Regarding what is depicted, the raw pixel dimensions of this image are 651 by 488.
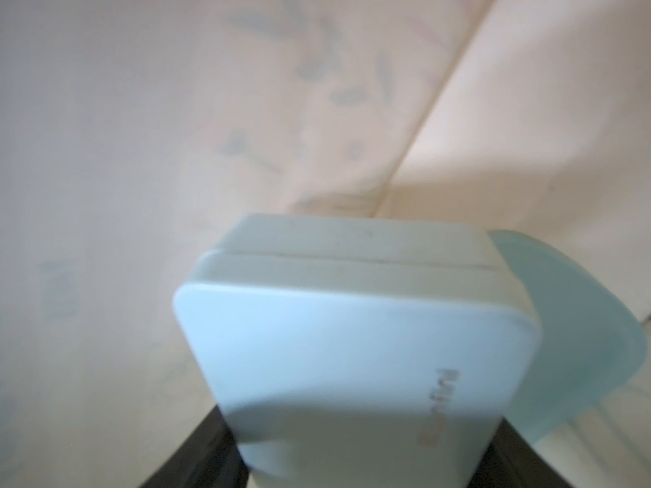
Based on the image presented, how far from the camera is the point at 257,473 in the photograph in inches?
3.42

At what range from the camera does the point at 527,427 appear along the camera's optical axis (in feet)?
0.557

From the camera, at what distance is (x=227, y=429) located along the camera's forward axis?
82 mm

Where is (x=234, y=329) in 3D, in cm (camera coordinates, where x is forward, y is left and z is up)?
(6.1, 1.9, -1.7)

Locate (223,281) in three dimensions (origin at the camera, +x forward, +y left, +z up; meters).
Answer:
(0.057, 0.020, -0.007)

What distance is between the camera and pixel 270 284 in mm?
56

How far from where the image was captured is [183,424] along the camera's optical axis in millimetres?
314

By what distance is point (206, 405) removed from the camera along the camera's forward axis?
0.304 m

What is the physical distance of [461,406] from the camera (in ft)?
0.203

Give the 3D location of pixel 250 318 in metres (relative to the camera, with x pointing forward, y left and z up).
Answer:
(0.059, 0.015, -0.014)

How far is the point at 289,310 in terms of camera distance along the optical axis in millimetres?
56

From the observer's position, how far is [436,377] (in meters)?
0.059
